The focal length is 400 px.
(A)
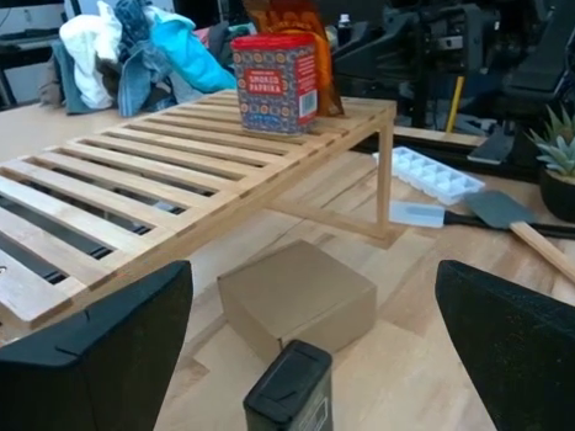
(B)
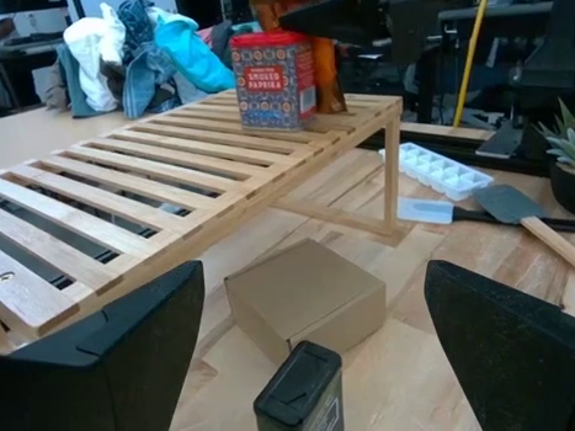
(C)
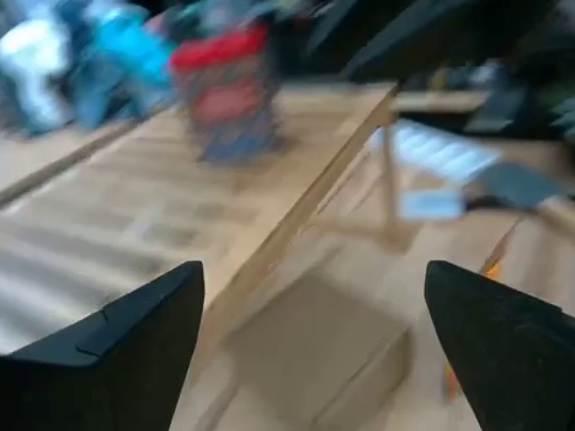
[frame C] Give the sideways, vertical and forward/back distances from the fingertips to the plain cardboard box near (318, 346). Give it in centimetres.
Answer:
2.4 cm right, 14.0 cm down and 15.1 cm forward
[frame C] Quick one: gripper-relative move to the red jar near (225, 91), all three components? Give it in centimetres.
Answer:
4.3 cm left, 4.1 cm up and 19.1 cm forward
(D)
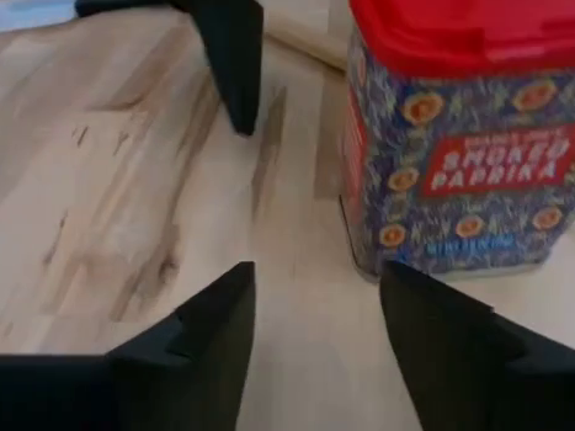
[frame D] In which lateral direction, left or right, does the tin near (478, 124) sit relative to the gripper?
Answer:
right
